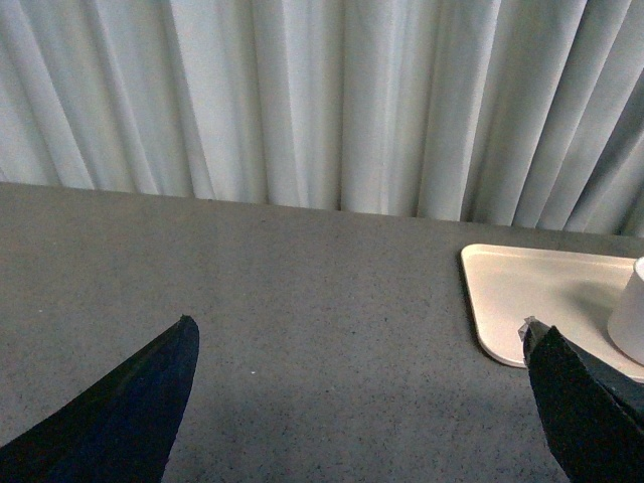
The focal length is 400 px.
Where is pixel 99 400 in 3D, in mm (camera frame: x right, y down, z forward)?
(-39, 27, 69)

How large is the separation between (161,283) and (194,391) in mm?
196

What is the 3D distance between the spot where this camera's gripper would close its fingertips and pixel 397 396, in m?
0.297

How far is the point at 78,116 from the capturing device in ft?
2.269

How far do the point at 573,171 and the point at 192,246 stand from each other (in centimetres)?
57.5

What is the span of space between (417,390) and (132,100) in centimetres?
60.7

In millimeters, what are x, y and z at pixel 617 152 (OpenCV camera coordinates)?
(417, -134, 561)

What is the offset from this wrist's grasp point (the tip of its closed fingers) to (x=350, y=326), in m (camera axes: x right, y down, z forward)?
(0.023, 0.067, 0.348)

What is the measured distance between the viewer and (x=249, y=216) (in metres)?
0.694

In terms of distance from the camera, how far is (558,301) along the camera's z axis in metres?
0.492

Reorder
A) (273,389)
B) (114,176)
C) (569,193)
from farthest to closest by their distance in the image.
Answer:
1. (114,176)
2. (569,193)
3. (273,389)

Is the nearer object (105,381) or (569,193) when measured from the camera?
(105,381)

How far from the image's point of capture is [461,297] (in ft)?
1.636

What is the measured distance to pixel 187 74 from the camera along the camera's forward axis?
583 millimetres

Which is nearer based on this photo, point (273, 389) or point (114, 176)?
point (273, 389)

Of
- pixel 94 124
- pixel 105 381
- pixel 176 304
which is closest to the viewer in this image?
pixel 105 381

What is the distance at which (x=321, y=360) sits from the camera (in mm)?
406

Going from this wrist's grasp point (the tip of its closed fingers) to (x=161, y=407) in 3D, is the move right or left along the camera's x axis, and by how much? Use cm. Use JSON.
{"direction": "left", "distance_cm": 4.2}

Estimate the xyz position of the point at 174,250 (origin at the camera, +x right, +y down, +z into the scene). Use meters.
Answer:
(-0.217, 0.004, 0.591)

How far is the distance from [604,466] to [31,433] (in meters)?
0.100

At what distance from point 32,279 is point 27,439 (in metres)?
0.571

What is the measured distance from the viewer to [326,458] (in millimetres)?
317

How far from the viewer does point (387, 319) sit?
0.461 metres

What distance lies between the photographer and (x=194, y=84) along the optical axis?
59.6 cm

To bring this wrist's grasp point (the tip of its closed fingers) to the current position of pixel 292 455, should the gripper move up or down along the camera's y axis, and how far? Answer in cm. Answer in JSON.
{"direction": "down", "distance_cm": 14.4}

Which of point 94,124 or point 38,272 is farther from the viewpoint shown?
point 94,124

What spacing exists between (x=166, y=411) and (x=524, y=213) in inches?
26.60
